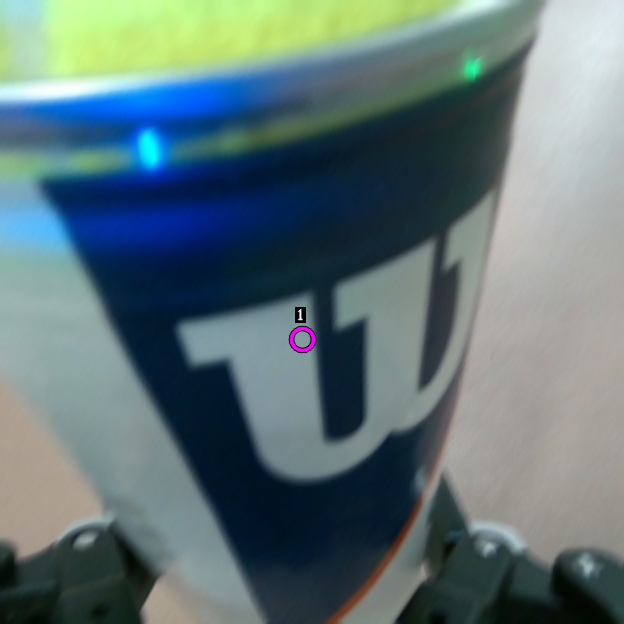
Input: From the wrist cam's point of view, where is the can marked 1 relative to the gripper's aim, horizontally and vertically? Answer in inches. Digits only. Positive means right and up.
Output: (0.3, 2.7)
